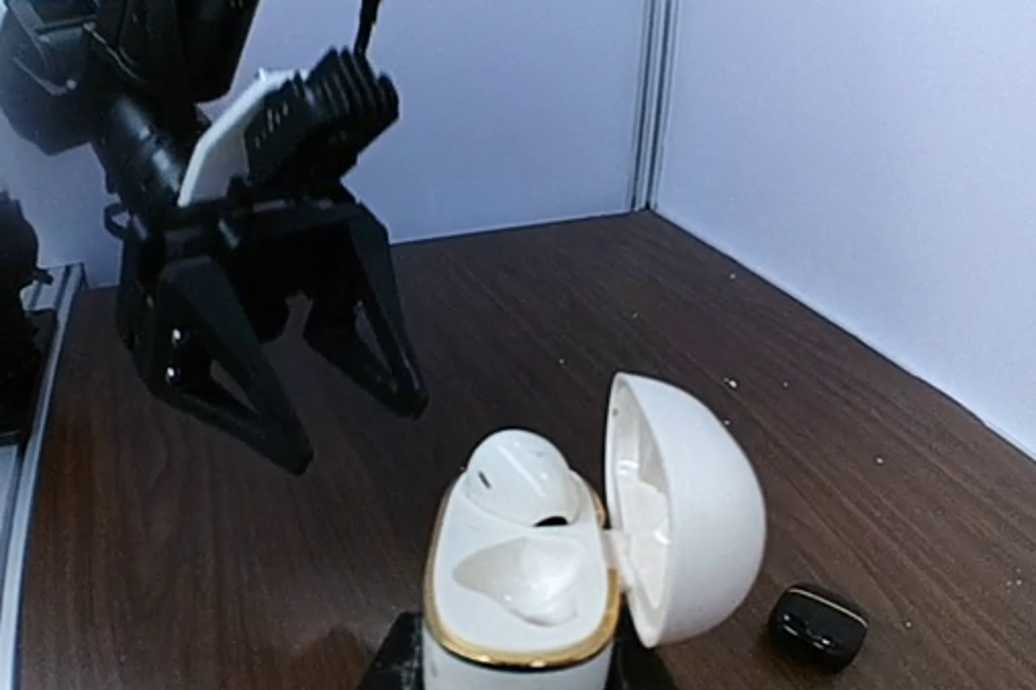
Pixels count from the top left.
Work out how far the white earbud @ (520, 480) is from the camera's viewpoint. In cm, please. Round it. around 9cm
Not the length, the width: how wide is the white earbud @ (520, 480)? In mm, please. around 16mm
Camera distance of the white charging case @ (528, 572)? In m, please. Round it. around 0.08m
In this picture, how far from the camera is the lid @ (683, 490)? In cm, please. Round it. around 8cm
